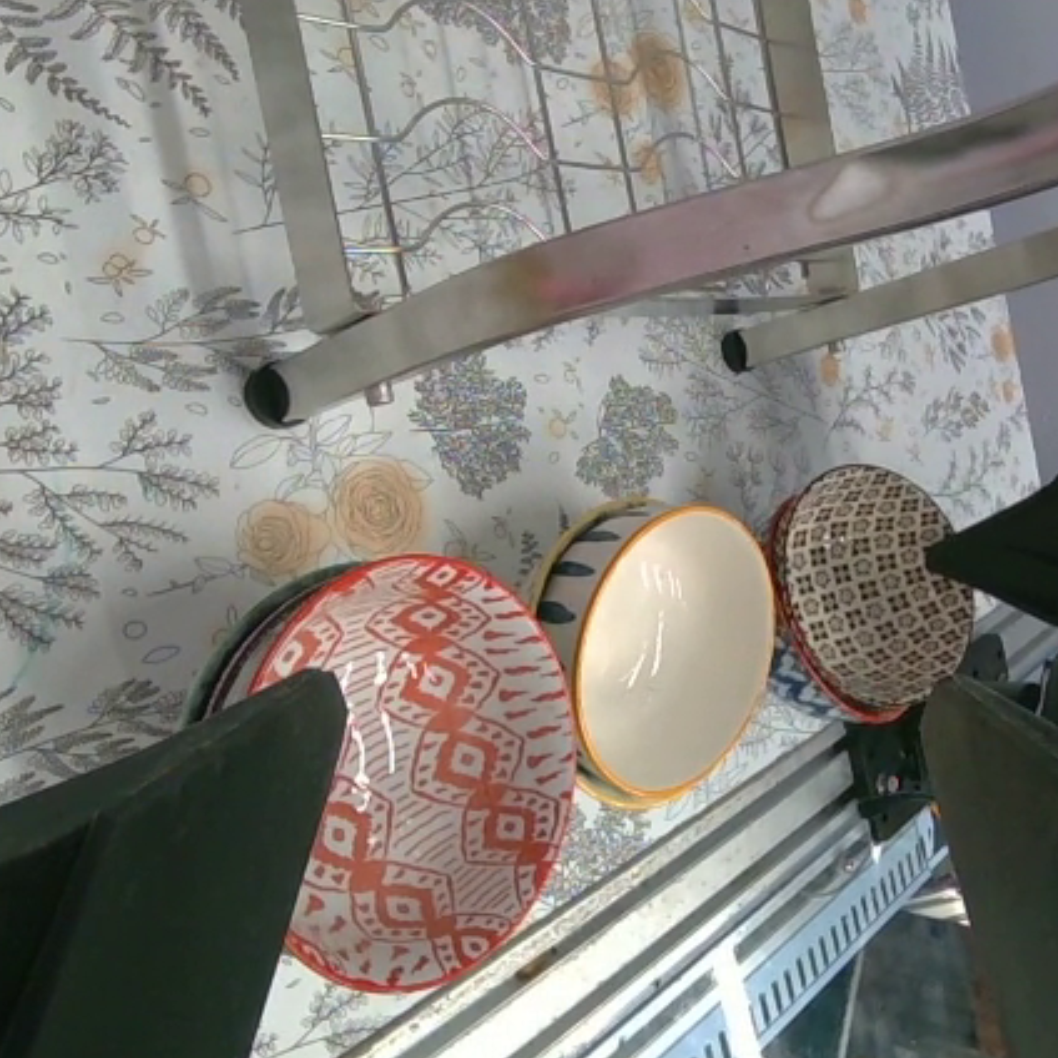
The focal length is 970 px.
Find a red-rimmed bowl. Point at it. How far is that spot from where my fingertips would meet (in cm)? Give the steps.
Where the fingertips would meet: pixel (622, 656), depth ≈ 14.9 cm
Red-rimmed bowl: pixel (445, 822), depth ≈ 31.5 cm
Ahead = object depth - fingertip depth = 31.5 - 14.9 = 16.6 cm
Right of the fingertips ≈ -6.2 cm
Down from the fingertips ≈ 7.5 cm
Distance = sqrt(ahead^2 + right^2 + down^2) = sqrt(16.6^2 + (-6.2)^2 + 7.5^2) = 19.2 cm
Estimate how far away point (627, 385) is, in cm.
46.7
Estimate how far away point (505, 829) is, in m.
0.311
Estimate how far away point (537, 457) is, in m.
0.423
